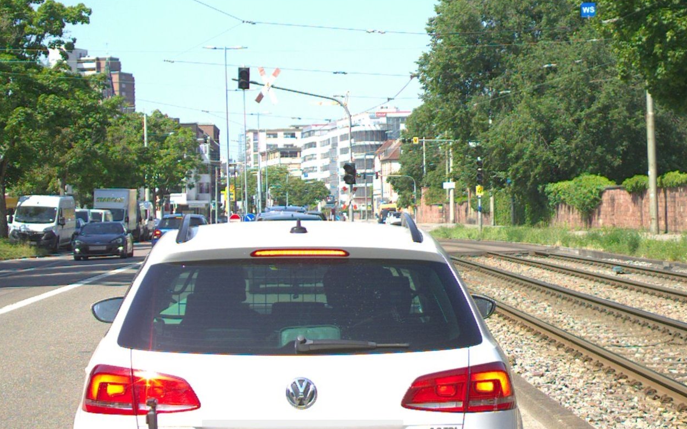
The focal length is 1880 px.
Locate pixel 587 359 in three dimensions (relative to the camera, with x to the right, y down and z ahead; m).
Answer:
(2.37, 1.40, 18.16)

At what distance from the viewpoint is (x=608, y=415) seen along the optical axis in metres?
13.0

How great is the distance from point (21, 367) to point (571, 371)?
5156 mm

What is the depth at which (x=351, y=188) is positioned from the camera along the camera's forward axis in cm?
6494

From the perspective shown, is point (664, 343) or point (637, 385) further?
point (664, 343)

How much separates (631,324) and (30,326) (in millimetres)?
7629

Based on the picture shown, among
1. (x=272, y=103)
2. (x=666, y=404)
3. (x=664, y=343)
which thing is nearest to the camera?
(x=666, y=404)

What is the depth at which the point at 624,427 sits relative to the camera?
1213 cm

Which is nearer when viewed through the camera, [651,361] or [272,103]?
[651,361]

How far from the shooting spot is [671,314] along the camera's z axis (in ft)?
84.0

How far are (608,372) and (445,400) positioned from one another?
10605 millimetres

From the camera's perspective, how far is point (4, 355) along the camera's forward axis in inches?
752

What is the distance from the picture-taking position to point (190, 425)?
621cm

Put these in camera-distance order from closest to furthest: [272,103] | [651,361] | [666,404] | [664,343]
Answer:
1. [666,404]
2. [651,361]
3. [664,343]
4. [272,103]

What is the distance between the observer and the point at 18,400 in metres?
14.6

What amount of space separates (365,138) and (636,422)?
5212cm

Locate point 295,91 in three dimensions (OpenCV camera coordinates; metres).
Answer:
(-1.66, -4.23, 64.88)

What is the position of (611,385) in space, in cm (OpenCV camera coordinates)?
(224, 142, 1560)

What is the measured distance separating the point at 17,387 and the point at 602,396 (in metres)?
4.84

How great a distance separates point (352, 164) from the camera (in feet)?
213

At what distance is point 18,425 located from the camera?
12.9 meters

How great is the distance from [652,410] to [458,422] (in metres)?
7.53
